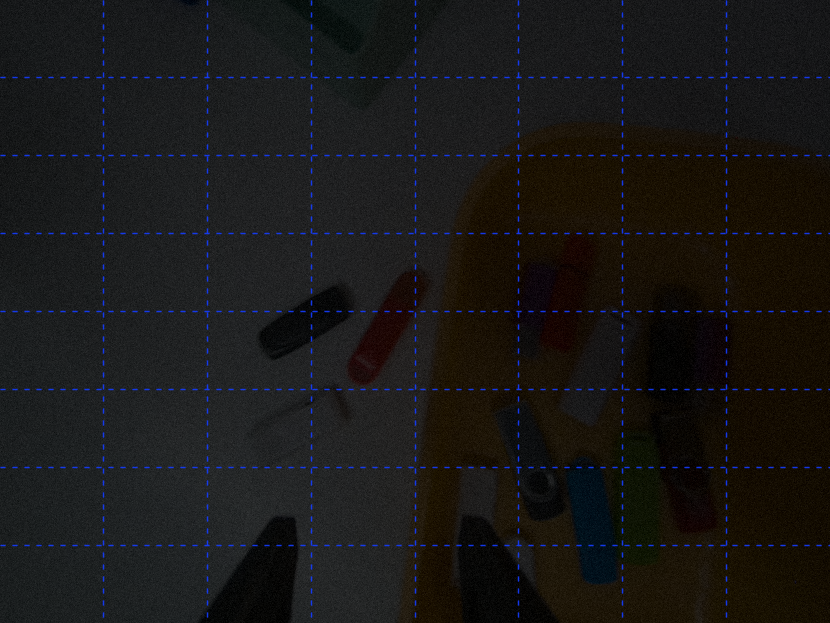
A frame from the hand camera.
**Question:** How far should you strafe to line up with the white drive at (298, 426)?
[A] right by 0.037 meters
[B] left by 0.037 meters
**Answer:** B

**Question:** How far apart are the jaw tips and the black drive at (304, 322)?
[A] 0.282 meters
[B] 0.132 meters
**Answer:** B

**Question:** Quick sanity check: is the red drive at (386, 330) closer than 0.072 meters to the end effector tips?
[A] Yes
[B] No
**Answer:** B

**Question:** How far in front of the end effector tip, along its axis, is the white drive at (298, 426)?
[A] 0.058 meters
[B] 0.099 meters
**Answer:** B

